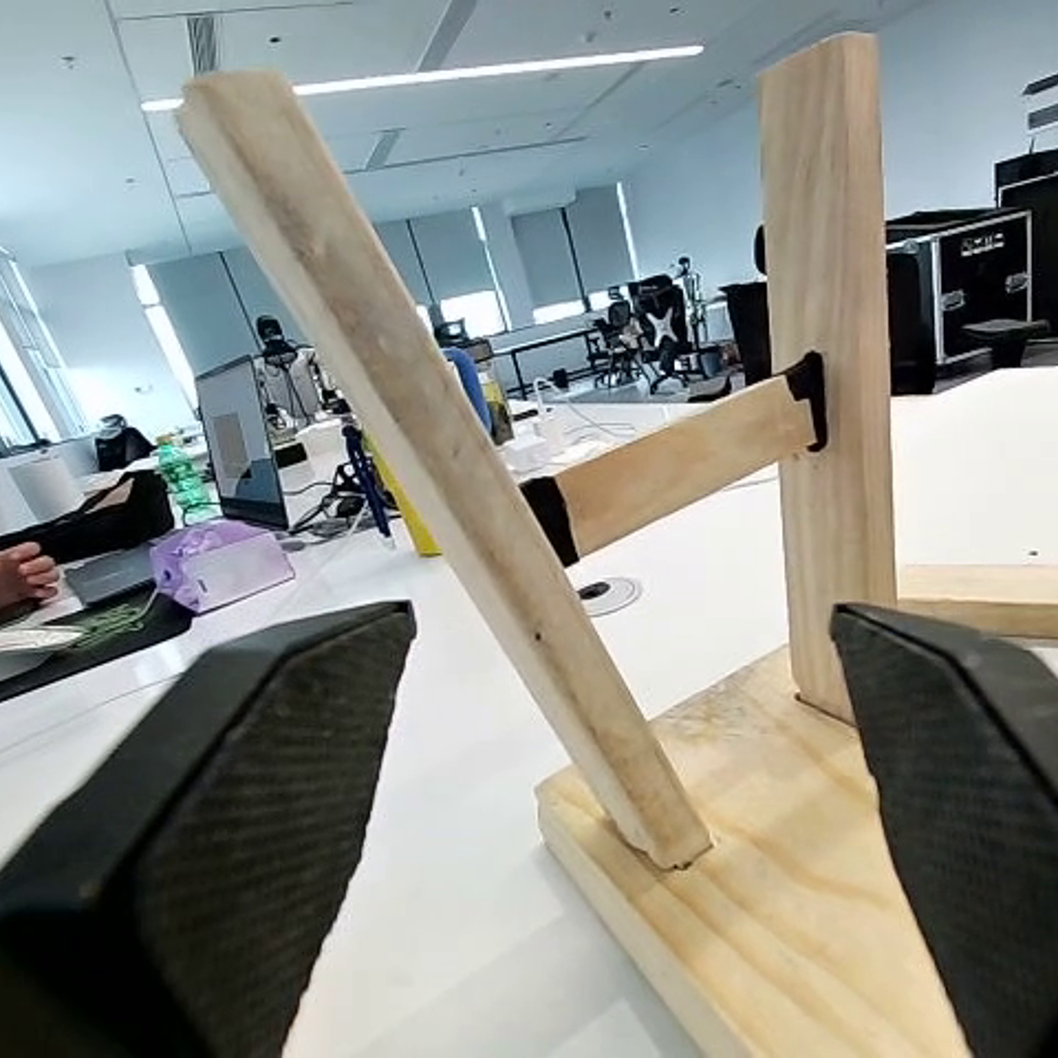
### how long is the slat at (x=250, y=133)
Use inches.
That's around 8.2 inches.

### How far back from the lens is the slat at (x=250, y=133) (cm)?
It's about 12.2 centimetres away.

